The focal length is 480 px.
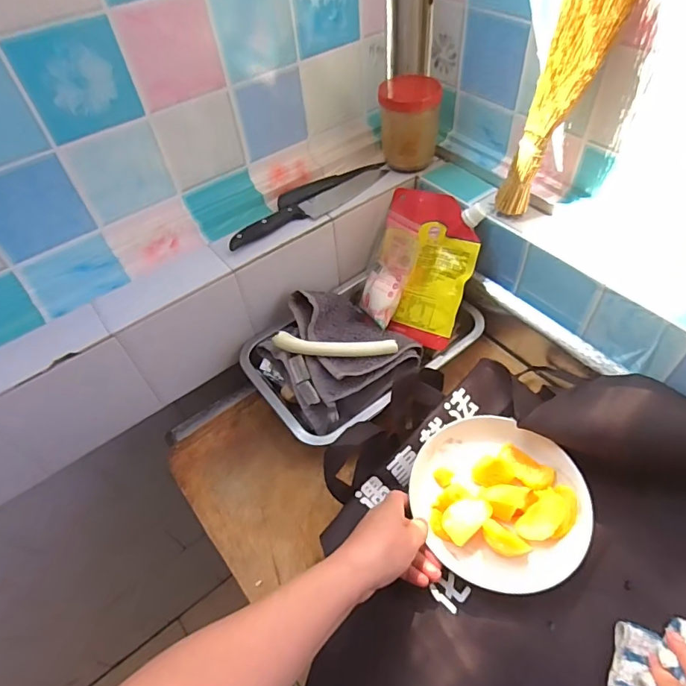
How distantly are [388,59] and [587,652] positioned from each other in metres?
0.73

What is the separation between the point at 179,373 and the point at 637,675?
56.3cm

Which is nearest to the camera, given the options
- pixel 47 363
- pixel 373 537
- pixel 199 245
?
pixel 373 537

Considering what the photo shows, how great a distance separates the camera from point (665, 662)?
1.343ft

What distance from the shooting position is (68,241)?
1.791 ft

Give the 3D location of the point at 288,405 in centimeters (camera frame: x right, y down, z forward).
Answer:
(-6.7, 7.8, 60.3)

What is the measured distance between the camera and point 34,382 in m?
0.50

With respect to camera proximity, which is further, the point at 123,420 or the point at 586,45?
the point at 123,420

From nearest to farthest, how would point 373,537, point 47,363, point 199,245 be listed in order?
point 373,537 < point 47,363 < point 199,245

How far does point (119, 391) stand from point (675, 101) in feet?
2.20

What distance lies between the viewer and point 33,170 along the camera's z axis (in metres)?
0.48

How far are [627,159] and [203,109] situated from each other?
478 millimetres

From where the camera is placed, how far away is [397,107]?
60.2 cm

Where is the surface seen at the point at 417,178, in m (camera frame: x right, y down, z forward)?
(0.107, -0.235, 0.675)

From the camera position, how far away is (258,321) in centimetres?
65.6

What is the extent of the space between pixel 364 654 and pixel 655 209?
544 mm

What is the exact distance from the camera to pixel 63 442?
585 mm

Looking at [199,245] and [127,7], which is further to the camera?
[199,245]

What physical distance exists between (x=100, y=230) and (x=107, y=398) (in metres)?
0.20

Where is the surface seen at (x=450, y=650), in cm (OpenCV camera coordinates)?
(9.8, 28.1, 44.1)

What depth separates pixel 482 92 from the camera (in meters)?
0.62

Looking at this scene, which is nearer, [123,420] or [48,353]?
[48,353]

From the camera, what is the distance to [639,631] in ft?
1.43
